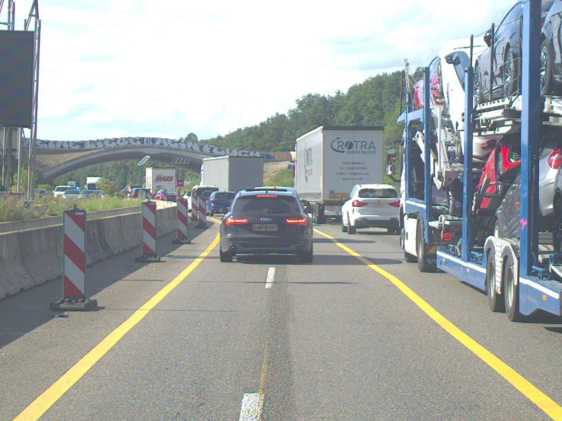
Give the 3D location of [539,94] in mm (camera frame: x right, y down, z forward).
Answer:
(2923, -1300, 17576)

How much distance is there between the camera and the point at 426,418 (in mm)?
10225

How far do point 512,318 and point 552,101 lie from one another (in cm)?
314

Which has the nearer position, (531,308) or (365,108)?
(531,308)

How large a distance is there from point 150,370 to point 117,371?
0.26 meters

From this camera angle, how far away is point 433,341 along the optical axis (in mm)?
15112

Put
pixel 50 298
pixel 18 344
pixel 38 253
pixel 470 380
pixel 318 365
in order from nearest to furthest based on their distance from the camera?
1. pixel 470 380
2. pixel 318 365
3. pixel 18 344
4. pixel 50 298
5. pixel 38 253

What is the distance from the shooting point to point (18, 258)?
21177 millimetres

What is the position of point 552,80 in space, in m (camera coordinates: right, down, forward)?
(2.77, -1.32, 15.90)

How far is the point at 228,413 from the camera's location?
34.2 feet

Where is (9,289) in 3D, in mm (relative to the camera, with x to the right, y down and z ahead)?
(-3429, 992, 19681)

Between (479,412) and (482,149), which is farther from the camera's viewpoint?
(482,149)

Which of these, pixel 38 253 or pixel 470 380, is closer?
pixel 470 380

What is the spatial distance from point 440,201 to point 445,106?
5.19 feet

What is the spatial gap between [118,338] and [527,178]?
684cm

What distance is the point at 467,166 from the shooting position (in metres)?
25.0

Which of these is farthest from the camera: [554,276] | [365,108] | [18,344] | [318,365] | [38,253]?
[365,108]

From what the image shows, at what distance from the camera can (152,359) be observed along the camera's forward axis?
13.5 m

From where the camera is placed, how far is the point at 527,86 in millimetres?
19117

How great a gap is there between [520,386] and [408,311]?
7341 millimetres

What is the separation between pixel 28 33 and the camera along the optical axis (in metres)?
33.3

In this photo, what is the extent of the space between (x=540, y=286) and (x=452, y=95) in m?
11.7

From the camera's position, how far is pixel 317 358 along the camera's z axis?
542 inches
